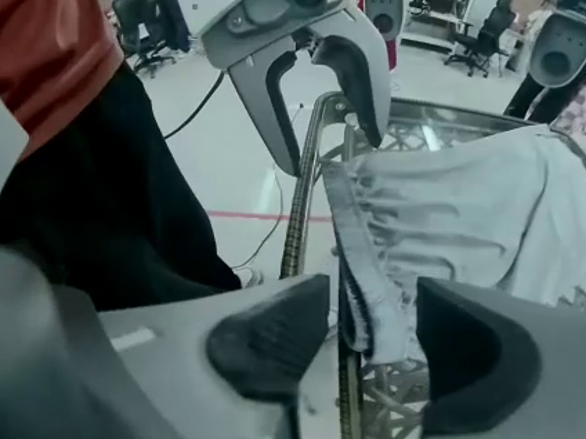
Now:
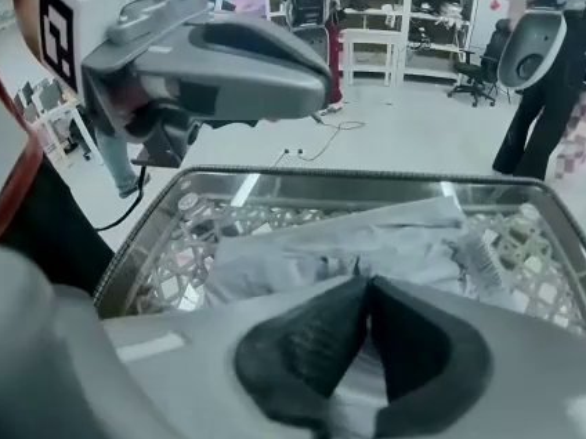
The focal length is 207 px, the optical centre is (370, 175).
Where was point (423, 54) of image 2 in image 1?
[421, 20]
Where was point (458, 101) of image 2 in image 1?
[454, 70]
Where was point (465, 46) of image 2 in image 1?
[463, 17]
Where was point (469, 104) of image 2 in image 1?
[464, 73]
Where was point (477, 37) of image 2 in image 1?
[476, 11]
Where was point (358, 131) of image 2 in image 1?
hidden
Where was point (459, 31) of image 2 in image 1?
[459, 2]
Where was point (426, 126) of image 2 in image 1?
[429, 91]
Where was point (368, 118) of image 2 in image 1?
hidden
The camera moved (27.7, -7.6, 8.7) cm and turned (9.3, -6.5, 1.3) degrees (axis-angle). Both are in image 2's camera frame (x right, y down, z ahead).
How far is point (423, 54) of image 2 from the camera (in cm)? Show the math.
Match in image 1: (421, 20)
Lens distortion: too large to triangulate
Estimated depth ≈ 329.6 cm
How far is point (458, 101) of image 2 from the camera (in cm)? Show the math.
Match in image 1: (454, 70)
Lens distortion: too large to triangulate
Estimated depth ≈ 265.2 cm
